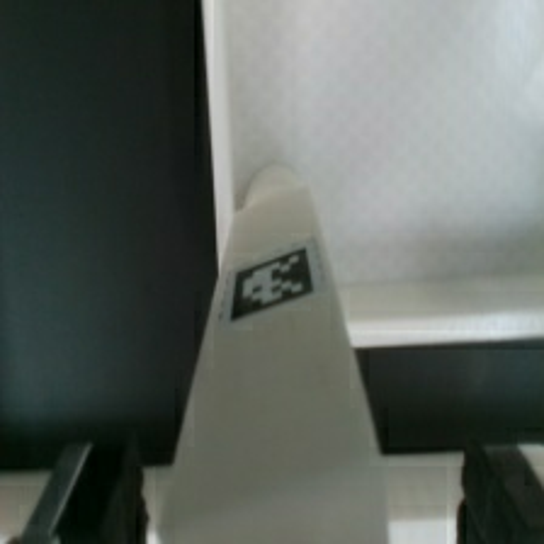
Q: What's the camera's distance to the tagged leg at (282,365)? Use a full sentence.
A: From the lens, the tagged leg at (282,365) is about 0.068m away.
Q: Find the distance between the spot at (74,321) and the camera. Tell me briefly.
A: The spot at (74,321) is at a depth of 0.190m.
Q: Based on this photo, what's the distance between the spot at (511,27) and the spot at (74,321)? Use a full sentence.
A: Measured in 3D, the distance from the spot at (511,27) to the spot at (74,321) is 0.217m.
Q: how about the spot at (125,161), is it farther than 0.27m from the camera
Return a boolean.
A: false
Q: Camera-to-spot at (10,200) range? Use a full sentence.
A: From the viewpoint of this photo, the spot at (10,200) is 0.178m away.
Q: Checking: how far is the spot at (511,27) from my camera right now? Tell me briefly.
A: The camera is separated from the spot at (511,27) by 0.169m.
